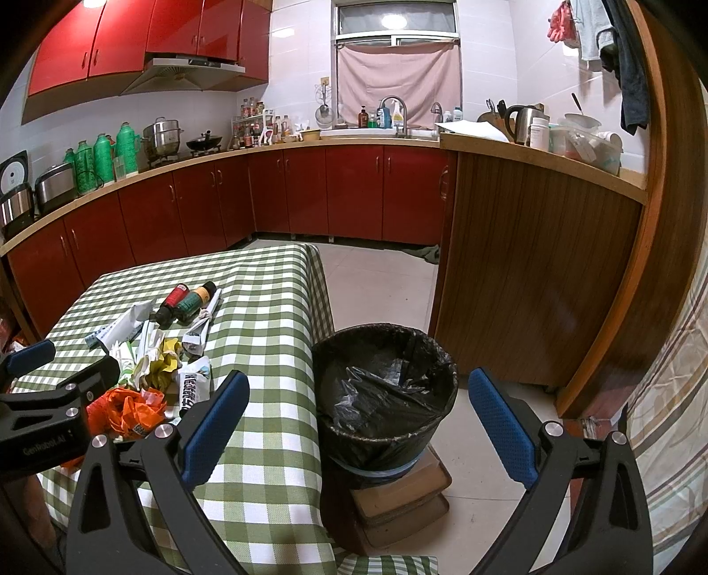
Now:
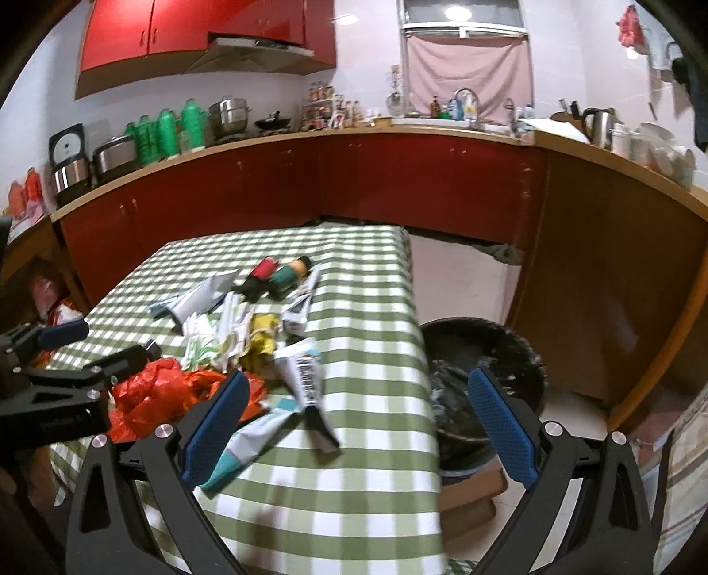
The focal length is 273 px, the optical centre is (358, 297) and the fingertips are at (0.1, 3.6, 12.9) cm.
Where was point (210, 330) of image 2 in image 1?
[129, 355]
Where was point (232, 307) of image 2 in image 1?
[147, 334]
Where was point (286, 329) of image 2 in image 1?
[186, 350]
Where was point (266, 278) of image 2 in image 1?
[175, 305]
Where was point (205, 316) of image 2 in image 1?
[126, 344]
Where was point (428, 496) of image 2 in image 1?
[299, 489]
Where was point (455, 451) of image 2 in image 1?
[368, 452]
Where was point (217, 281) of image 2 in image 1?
[137, 311]
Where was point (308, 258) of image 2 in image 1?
[213, 283]
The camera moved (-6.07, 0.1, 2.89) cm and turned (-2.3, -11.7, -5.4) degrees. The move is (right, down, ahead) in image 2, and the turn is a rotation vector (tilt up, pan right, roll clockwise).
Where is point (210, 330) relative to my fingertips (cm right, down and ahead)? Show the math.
Same point in image 1: (129, 355)
Lens distortion: too large to triangulate
Depth ≈ 21.7 cm
Right of the camera ≈ -13.2 cm
Down from the camera ≈ 2.9 cm
Offset = (right, down, depth) - fingertips = (-13.2, 2.9, 21.7) - (0.1, 3.6, 12.9) = (-13.3, -0.7, 8.8) cm
If I closed now, would that point be between the fingertips? no
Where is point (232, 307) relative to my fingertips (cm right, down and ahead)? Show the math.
Same point in image 1: (147, 334)
Lens distortion: too large to triangulate
Depth ≈ 26.1 cm
Right of the camera ≈ -13.0 cm
Down from the camera ≈ 1.0 cm
Offset = (right, down, depth) - fingertips = (-13.0, 1.0, 26.1) - (0.1, 3.6, 12.9) = (-13.1, -2.6, 13.2) cm
If I closed now, would that point be between the fingertips? no
